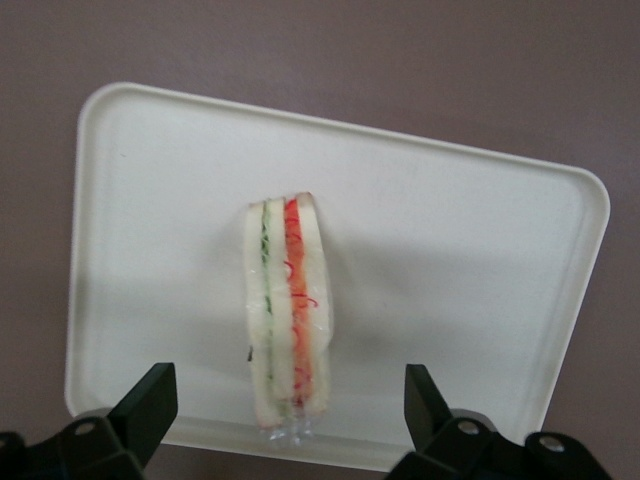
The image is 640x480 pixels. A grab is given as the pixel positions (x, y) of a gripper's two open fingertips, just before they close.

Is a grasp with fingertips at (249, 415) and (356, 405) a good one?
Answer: No

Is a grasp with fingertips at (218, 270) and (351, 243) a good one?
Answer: Yes

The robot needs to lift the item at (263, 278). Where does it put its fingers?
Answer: [[234, 311], [346, 299]]

